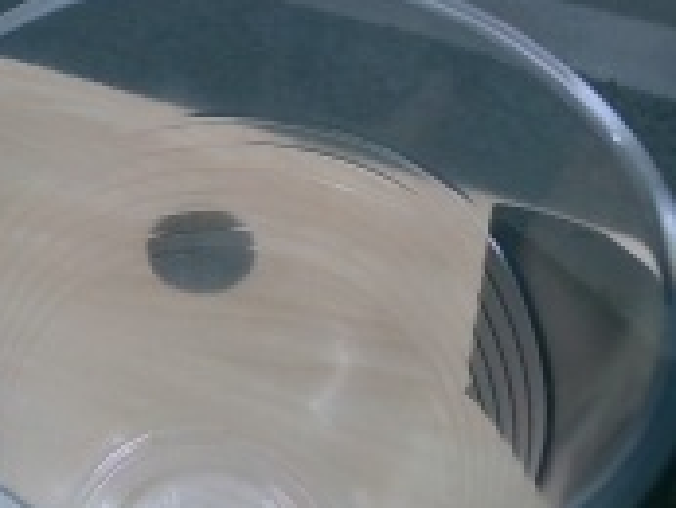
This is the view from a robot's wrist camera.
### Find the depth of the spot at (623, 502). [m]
0.071 m

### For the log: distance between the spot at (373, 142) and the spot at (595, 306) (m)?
0.046 m

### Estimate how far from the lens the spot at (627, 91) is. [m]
1.485 m

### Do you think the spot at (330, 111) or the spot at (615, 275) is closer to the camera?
The spot at (615, 275)

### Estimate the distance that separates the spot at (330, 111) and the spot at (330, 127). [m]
0.003 m

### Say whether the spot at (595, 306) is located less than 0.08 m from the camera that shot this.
No

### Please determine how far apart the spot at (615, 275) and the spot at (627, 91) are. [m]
1.481 m

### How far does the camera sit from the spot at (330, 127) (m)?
0.129 m

